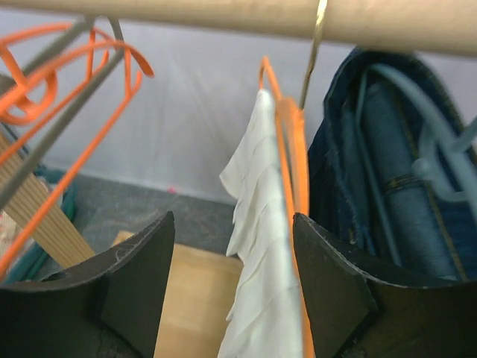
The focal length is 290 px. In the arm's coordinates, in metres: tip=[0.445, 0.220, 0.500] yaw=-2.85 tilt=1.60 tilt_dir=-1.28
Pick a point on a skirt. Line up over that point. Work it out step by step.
Skirt: pixel (261, 298)
Going straight down, the gripper lands at: (239, 333)
Error right in the picture ≈ 0.022 m
Error up in the picture ≈ 0.014 m
Picture right, in the arm's axes = (cos(yaw), sin(yaw)) = (cos(-2.85), sin(-2.85)) = (-0.958, -0.287)
Picture up, in the arm's axes = (-sin(yaw), cos(yaw)) = (0.287, -0.958)
Move = error right × picture right + error up × picture up = 0.022 × (-0.958, -0.287) + 0.014 × (0.287, -0.958) = (-0.017, -0.020) m
Target = tip + move = (0.445, 0.220) + (-0.017, -0.020) = (0.428, 0.200) m
Distance to move = √((-0.017)² + (-0.020)²) = 0.026 m
Lined up before the move (within 0.02 m)? 0.026 ≥ 0.02, so no
